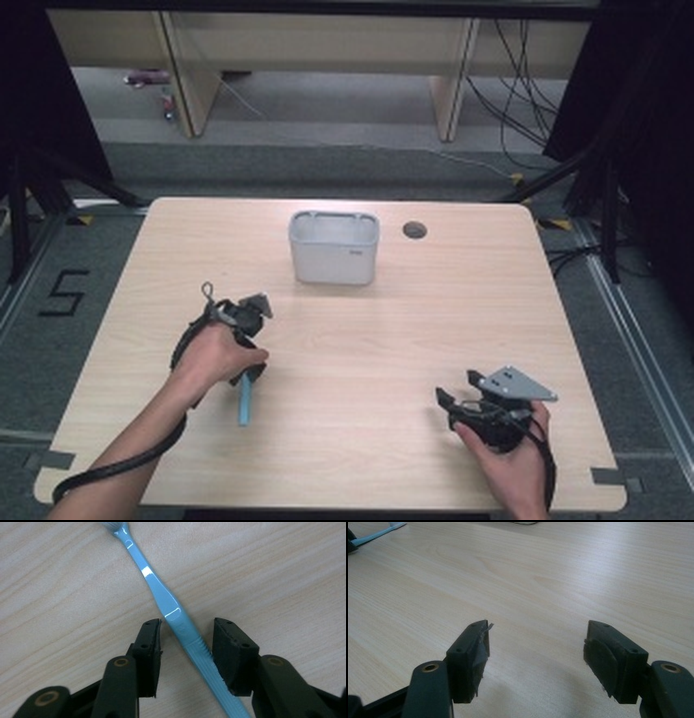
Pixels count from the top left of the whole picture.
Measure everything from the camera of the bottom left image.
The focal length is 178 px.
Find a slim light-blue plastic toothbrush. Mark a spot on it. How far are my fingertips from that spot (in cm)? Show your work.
Where the fingertips would meet: at (188, 631), depth ≈ 11.4 cm
Slim light-blue plastic toothbrush: at (171, 605), depth ≈ 11.0 cm
Forward = object depth − fingertip depth = 11.0 − 11.4 = -0.4 cm
Right of the fingertips ≈ -1.0 cm
Down from the fingertips ≈ -1.6 cm
Total distance = √(forward² + right² + down²) = √((-0.4)² + (-1.0)² + (-1.6)²) = 1.9 cm
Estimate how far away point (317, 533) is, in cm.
10.0
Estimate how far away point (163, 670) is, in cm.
11.9
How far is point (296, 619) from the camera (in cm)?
10.9
